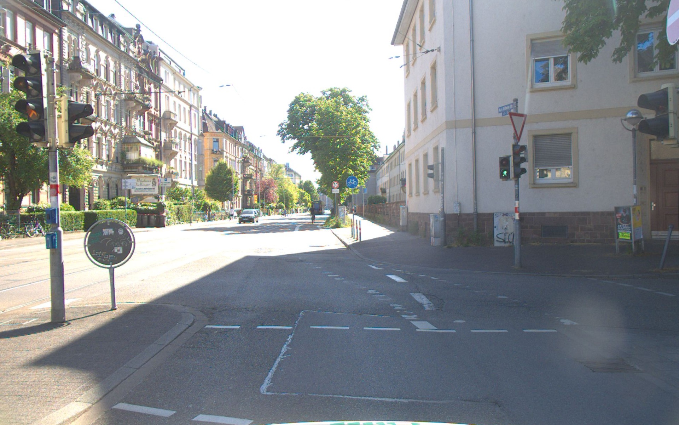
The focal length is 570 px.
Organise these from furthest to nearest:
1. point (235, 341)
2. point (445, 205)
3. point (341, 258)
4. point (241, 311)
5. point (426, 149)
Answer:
1. point (426, 149)
2. point (445, 205)
3. point (341, 258)
4. point (241, 311)
5. point (235, 341)

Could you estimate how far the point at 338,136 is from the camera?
49118 millimetres

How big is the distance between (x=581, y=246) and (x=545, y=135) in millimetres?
3736

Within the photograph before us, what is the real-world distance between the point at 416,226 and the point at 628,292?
17.4 meters

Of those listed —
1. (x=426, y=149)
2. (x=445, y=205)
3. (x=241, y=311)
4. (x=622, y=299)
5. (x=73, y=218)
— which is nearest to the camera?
(x=241, y=311)

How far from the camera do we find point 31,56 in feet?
23.4

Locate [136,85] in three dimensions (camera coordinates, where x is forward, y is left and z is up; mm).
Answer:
(63242, 23096, 12966)

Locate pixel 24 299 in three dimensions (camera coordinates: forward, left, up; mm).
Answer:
(10320, 5797, -1546)

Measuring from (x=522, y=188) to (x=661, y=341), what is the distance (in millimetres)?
12624

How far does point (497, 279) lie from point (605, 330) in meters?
5.04

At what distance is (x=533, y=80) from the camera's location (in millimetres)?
18848

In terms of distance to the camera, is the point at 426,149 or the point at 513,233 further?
the point at 426,149

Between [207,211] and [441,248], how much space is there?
5484cm

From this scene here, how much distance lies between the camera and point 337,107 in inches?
1936

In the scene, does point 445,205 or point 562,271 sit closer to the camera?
point 562,271

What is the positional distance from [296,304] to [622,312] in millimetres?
4870

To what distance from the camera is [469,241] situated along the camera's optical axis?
1940 centimetres

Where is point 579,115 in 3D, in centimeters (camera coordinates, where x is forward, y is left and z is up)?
(1821, -748, 284)

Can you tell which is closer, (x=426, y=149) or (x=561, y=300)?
(x=561, y=300)

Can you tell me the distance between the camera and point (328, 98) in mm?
59067

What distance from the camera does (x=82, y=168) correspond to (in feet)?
119

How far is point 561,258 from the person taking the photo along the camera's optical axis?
50.9 feet

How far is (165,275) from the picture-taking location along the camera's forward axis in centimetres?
1348
